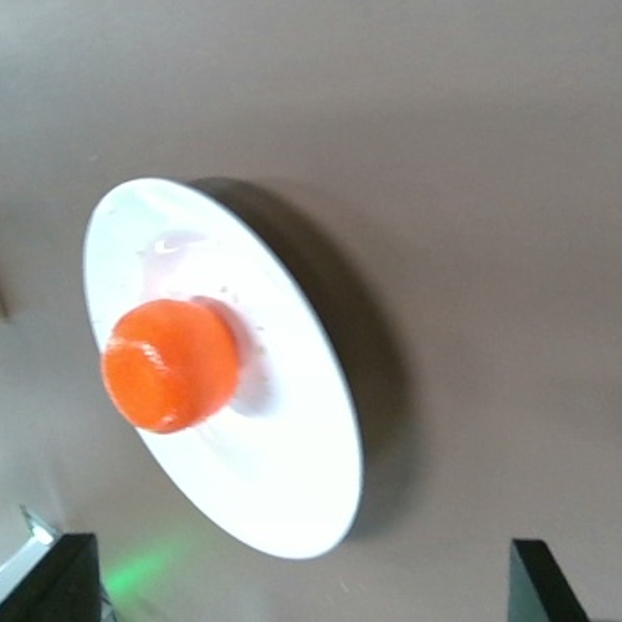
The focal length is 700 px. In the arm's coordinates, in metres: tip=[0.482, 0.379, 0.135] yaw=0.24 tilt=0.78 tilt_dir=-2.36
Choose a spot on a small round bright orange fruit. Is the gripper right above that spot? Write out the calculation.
Small round bright orange fruit: at (168, 356)
Where the gripper would land: (555, 335)
Offset right in the picture ~ -0.177 m
Offset up in the picture ~ -0.057 m
Picture right, in the arm's axes = (cos(yaw), sin(yaw)) = (cos(0.24), sin(0.24)) = (0.971, 0.238)
Picture up, in the arm's axes = (-sin(yaw), cos(yaw)) = (-0.238, 0.971)
Move = offset right * picture right + offset up * picture up = -0.177 * (0.971, 0.238) + (-0.057) * (-0.238, 0.971) = (-0.158, -0.097) m
Goal = tip + move = (0.482, 0.379) + (-0.158, -0.097) = (0.324, 0.282) m
Distance to move = sqrt((-0.158)**2 + (-0.097)**2) = 0.185 m
Lined up (within 0.02 m)? 0.185 >= 0.02, so no
